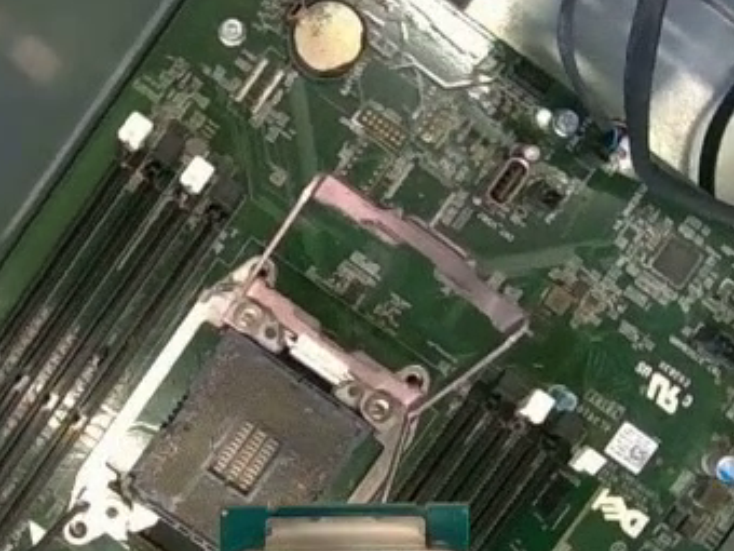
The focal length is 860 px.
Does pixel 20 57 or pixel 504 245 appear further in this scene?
pixel 504 245

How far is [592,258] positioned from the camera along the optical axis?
263mm

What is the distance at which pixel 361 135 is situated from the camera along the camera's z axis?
25.4 centimetres

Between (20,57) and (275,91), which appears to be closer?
(20,57)

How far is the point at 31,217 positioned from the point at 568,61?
16.9 centimetres

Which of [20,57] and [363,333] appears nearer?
[20,57]

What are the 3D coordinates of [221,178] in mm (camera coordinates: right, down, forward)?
(-42, -28, 245)

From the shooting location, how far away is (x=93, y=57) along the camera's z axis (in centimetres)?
21.4

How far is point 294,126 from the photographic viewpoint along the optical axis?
0.827 ft

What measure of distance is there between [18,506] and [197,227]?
0.323ft

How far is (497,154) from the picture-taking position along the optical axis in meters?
0.259

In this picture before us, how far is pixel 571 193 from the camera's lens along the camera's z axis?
262 millimetres

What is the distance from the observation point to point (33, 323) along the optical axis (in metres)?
0.244

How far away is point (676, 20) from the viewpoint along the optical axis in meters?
0.279

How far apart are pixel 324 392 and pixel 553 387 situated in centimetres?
6.9

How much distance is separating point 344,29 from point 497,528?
153mm

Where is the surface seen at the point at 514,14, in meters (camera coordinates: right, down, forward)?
(0.045, -0.081, 0.272)

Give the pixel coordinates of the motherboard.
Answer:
[687, 342]
